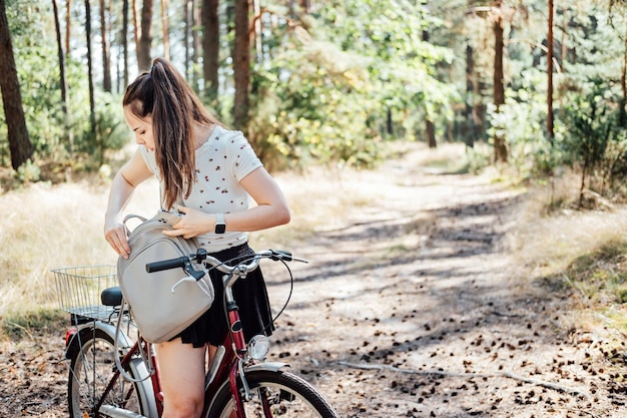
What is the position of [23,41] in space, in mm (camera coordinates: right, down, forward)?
(-4434, -2558, 10430)

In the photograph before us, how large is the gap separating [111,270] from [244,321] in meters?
4.28

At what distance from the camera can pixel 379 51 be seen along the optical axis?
16.3 m

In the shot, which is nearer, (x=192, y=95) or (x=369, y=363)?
(x=192, y=95)

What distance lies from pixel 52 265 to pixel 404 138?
1642 inches

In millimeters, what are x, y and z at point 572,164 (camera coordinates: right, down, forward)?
(4025, -685, 10602)

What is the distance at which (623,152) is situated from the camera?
28.3 feet

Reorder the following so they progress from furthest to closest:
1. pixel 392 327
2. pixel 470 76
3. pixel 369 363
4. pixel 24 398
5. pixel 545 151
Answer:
1. pixel 470 76
2. pixel 545 151
3. pixel 392 327
4. pixel 369 363
5. pixel 24 398

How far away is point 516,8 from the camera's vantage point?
45.0ft

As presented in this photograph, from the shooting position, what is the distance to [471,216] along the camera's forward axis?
1216 cm

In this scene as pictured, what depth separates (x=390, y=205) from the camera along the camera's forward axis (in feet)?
46.4

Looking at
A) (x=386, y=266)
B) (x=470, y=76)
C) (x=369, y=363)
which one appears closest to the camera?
(x=369, y=363)

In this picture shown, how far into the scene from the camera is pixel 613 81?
1073 centimetres

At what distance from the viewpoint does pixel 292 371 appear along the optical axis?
5.05 m

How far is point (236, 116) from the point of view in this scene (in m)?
15.0

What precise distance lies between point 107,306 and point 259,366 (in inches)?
38.1

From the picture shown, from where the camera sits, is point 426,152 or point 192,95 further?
point 426,152

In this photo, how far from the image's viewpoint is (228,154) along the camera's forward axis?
2.45m

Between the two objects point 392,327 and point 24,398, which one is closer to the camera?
point 24,398

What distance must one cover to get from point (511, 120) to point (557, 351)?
1328 centimetres

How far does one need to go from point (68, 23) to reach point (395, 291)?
16.9 m

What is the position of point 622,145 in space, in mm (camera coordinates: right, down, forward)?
(4000, -817, 8828)

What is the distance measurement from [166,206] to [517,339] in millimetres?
3883
